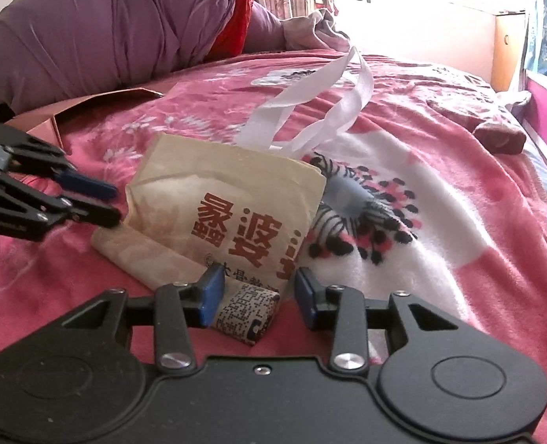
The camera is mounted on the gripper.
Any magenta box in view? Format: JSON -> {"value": false}
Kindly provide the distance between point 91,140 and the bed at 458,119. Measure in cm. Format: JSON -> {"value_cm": 49.1}
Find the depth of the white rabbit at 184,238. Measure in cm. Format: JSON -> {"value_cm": null}
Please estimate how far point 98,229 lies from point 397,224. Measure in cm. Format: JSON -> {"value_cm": 21.4}
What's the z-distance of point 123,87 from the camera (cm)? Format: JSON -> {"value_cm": 65.5}
